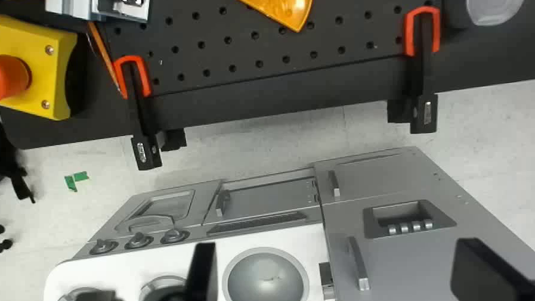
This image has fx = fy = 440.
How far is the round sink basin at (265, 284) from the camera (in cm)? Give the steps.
True size ≈ 16.2 cm
Opposite edges: (225, 271), (306, 298)
Size in the image = sqrt((306 - 225)^2 + (298 - 271)^2) = 85 px
Depth = focal length * true size / size in the image = 440 * 16.2 / 85 = 83.9 cm
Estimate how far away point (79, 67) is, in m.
0.439
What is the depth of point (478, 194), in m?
1.203
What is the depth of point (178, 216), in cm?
96.5
